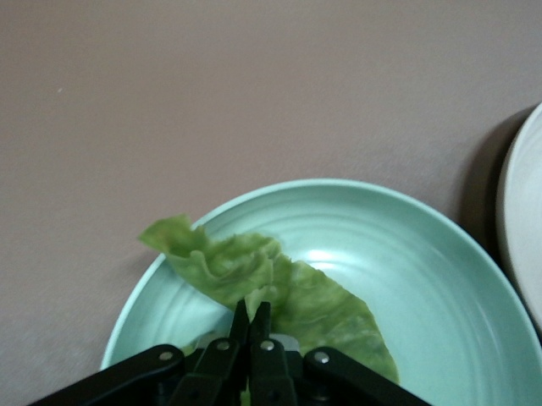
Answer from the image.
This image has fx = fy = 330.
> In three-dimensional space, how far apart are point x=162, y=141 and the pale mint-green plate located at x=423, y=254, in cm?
15.0 cm
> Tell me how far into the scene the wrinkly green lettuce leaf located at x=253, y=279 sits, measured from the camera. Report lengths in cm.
15.0 cm
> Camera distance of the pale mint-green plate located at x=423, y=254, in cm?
15.9 cm
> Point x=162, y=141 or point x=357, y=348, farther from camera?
point x=162, y=141
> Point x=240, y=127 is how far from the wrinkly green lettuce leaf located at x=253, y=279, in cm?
8.8 cm
